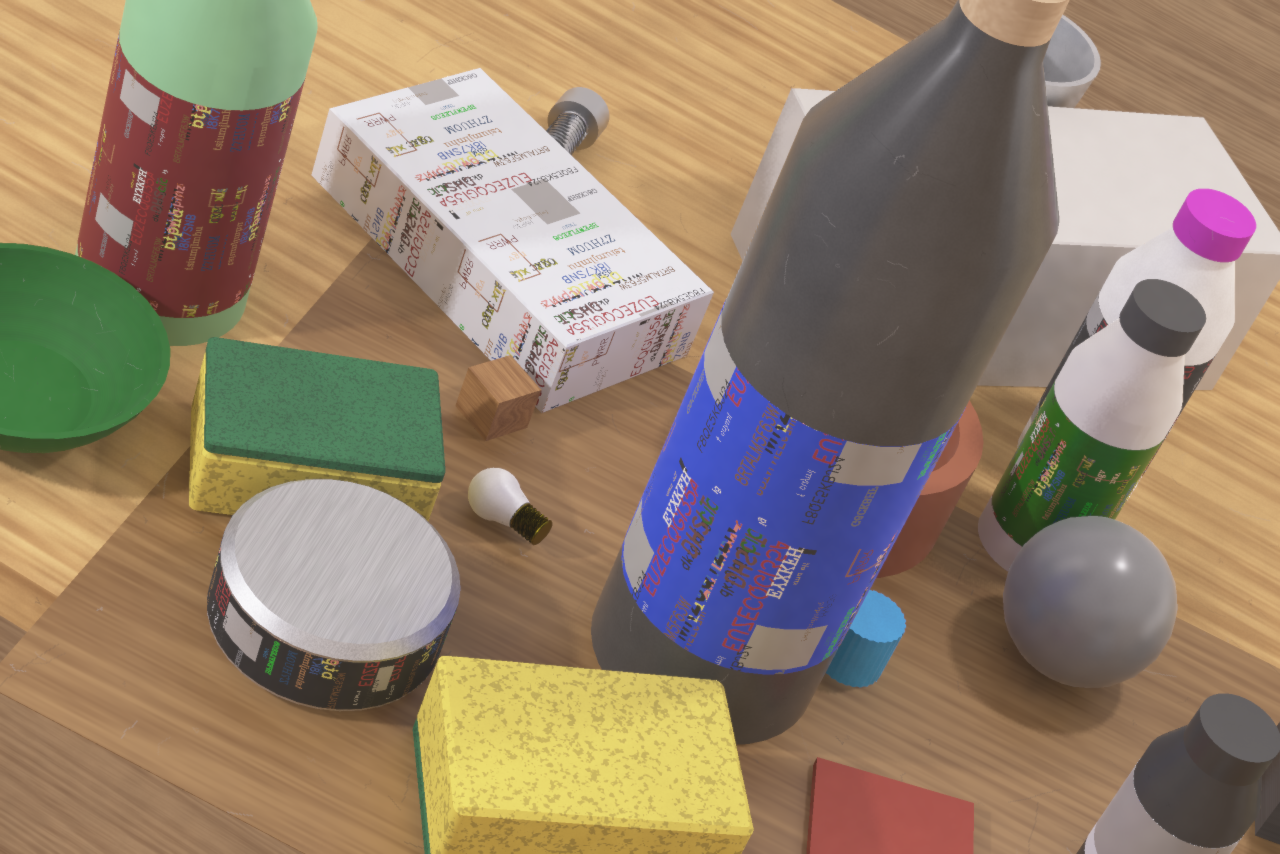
[request] Tell me the distance from the camera to point (x=26, y=825). No need to be exact. Write numbers in words.
[reply] One hundred eighty-three centimetres.
[request] Tell me the distance from the viewpoint to the can at (x=332, y=594). No need to be exact. Write numbers in words.
[reply] Eighty-seven centimetres.
[request] Quick one: depth of point (x=734, y=264)? No need to be exact. Write numbers in words.
[reply] One hundred fourteen centimetres.
[request] Estimate depth: point (x=554, y=702). No need to be exact. Write numbers in words.
[reply] Eighty-six centimetres.
[request] What's the z-distance of point (x=232, y=61) from the camera? No need to be exact. Write numbers in words.
[reply] Ninety centimetres.
[request] Find the distance between the bottle at (x=1192, y=785) and the camera. No need to be exact. Write numbers in words.
[reply] Eighty-seven centimetres.
